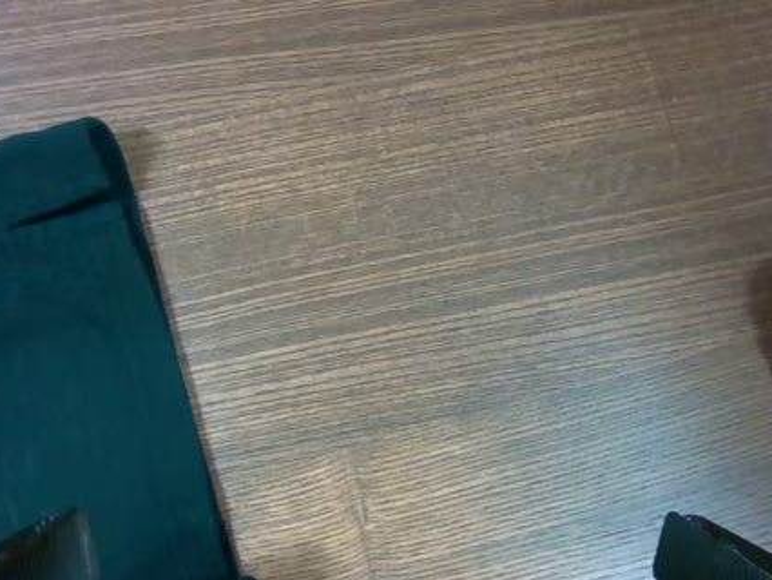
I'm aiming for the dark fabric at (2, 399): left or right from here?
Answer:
Left, as far as I can tell.
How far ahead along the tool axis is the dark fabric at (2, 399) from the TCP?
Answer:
Roughly 119 millimeters.
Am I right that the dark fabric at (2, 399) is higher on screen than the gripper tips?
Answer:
Yes.
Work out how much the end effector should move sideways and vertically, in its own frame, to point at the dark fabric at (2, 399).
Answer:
You'd move 149 millimeters to the left and 48 millimeters down.
